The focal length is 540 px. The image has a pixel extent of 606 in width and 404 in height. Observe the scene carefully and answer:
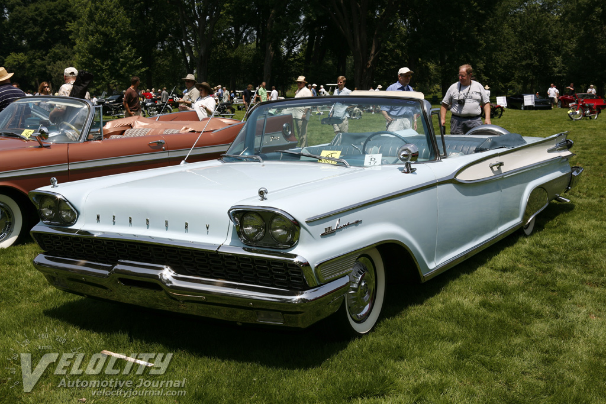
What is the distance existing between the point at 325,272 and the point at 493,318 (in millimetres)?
1508

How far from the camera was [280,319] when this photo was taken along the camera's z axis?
2.67 metres

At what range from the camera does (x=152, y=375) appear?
287 centimetres

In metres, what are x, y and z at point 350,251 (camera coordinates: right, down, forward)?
(0.24, 0.26, 2.81)

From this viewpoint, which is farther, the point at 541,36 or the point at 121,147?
the point at 541,36

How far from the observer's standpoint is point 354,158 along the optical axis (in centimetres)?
377

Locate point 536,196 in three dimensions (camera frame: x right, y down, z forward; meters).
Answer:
(2.18, -0.05, 5.09)

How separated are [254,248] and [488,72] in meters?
55.6

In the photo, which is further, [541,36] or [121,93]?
[541,36]

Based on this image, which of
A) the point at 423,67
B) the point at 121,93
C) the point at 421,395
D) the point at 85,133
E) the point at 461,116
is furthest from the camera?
the point at 423,67

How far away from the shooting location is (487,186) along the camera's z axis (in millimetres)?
4199

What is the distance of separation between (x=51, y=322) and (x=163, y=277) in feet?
4.29

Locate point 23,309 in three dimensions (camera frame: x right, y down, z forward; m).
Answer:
(-1.96, 0.76, 3.83)

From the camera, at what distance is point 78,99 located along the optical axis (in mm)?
6230

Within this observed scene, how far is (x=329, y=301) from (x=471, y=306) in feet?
4.93

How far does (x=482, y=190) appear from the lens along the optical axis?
13.5 feet

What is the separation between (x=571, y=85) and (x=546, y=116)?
1240cm

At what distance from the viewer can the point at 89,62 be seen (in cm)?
3941

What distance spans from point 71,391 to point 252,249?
1.17 metres

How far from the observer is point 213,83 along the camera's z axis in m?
57.4

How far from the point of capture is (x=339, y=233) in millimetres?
2822

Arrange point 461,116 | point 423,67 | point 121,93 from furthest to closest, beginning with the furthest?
point 423,67 → point 121,93 → point 461,116

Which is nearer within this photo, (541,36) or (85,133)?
(85,133)
